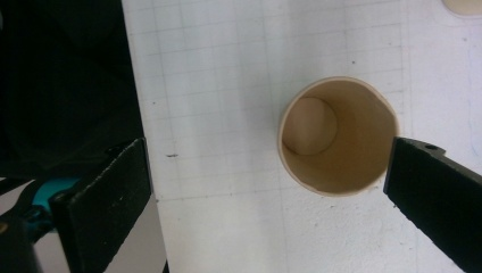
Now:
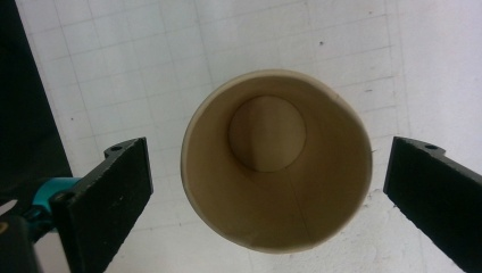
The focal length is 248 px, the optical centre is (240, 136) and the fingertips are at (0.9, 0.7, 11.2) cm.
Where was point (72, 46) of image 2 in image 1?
[163, 46]
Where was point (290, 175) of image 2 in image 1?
[324, 158]
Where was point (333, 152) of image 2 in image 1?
[365, 139]
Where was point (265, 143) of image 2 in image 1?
[305, 133]
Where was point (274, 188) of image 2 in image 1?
[316, 164]
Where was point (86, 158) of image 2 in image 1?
[161, 135]
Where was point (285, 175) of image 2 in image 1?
[320, 158]
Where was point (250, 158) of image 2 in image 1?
[293, 144]
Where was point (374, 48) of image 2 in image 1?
[391, 69]
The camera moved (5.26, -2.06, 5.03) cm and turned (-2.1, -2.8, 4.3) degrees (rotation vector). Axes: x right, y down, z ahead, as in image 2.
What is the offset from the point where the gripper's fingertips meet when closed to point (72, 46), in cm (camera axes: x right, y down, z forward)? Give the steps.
Match in image 1: (163, 46)
Lens distortion: small
With the camera's turn undone = (163, 46) rotated by (2.1, 2.8, -4.3) degrees = (168, 43)
Disparity in x = 168 - 72 = 96 px
Pixels from centre = 168 - 240 = -72 px
Depth = (focal length * move right - pixels from centre * move ahead) / disparity = (248 * 5.26 - (-72) * 5.03) / 96 = (1304.48 - (-362.16)) / 96 = 1666.64 / 96 = 17.4 cm
Right of the camera ≈ -12.0 cm
Down from the camera ≈ -6.4 cm
From the fingertips = (right, down, depth) - fingertips = (-12.0, -6.4, 17.4) - (0.9, 0.7, 11.2) = (-12.9, -7.1, 6.2) cm
Between the fingers? no
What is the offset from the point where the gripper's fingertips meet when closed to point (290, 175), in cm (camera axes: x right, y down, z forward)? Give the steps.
Match in image 1: (324, 158)
Lens distortion: small
With the camera's turn undone = (324, 158) rotated by (2.1, 2.8, -4.3) degrees = (339, 142)
Disparity in x = 339 - 290 = 49 px
Pixels from centre = 339 - 240 = 99 px
Depth = (focal length * move right - pixels from centre * move ahead) / disparity = (248 * 5.26 - 99 * 5.03) / 49 = (1304.48 - 497.97) / 49 = 806.51 / 49 = 16.5 cm
Right of the camera = (x - centre x) * depth / focal length = (290 - 240) * 16.5 / 248 = 3.3 cm
Down from the camera = (y - centre y) * depth / focal length = (175 - 136) * 16.5 / 248 = 2.6 cm
From the fingertips = (right, down, depth) - fingertips = (3.3, 2.6, 16.5) - (0.9, 0.7, 11.2) = (2.4, 1.9, 5.3) cm
Between the fingers? no
